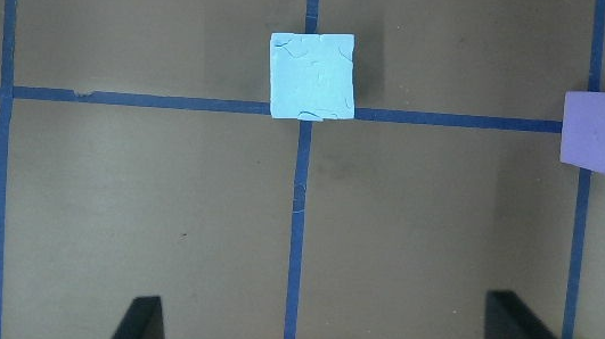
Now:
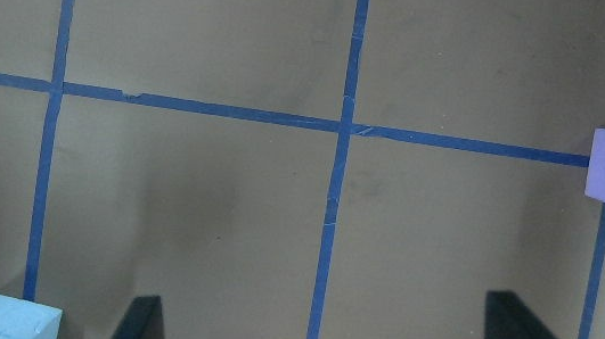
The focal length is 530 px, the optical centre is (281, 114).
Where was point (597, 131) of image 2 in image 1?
[568, 94]
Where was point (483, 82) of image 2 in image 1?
[445, 53]
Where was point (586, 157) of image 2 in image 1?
[558, 122]
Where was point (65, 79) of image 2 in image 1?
[14, 83]
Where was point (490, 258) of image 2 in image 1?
[467, 234]
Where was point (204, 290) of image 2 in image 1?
[175, 289]
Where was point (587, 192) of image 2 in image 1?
[562, 159]
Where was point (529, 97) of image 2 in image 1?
[494, 64]
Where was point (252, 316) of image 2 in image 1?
[226, 312]
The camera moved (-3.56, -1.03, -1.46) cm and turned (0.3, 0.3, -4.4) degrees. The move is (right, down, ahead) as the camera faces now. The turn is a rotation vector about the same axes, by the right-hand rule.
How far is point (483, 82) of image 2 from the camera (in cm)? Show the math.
In image 1: (445, 53)
Lens distortion: small
Corrected for the turn = (445, 53) rotated by (-0.3, -0.3, 4.4) degrees = (446, 69)
Parallax in x = 446 - 483 = -37 px
Pixels from centre = 446 - 281 = 165 px
Depth = (focal length · move right - pixels from centre · move ahead) / parallax = (530 · (-3.56) - 165 · (-1.46)) / (-37) = (-1886.8 - (-240.9)) / (-37) = -1645.9 / (-37) = 44.5 cm
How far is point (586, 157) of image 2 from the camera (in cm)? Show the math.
In image 1: (558, 122)
Lens distortion: small
Corrected for the turn = (558, 122) rotated by (-0.3, -0.3, 4.4) degrees = (553, 146)
Parallax in x = 553 - 586 = -33 px
Pixels from centre = 553 - 281 = 272 px
Depth = (focal length · move right - pixels from centre · move ahead) / parallax = (530 · (-3.56) - 272 · (-1.46)) / (-33) = (-1886.8 - (-397.12)) / (-33) = -1489.68 / (-33) = 45.1 cm
